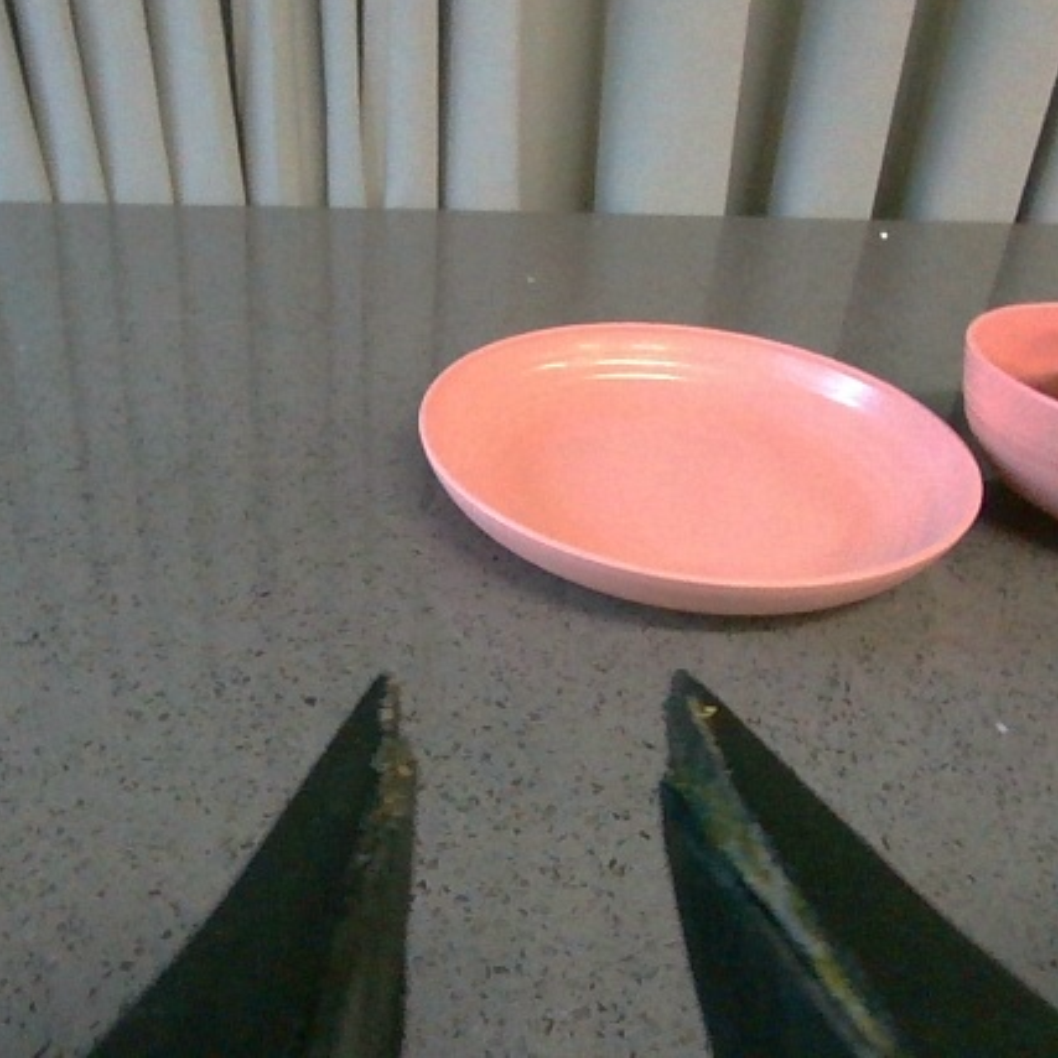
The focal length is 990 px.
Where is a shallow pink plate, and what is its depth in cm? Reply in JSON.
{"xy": [692, 469], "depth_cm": 37.4}
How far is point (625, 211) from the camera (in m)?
0.727
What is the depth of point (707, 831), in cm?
8.1
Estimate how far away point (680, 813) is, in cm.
8.6
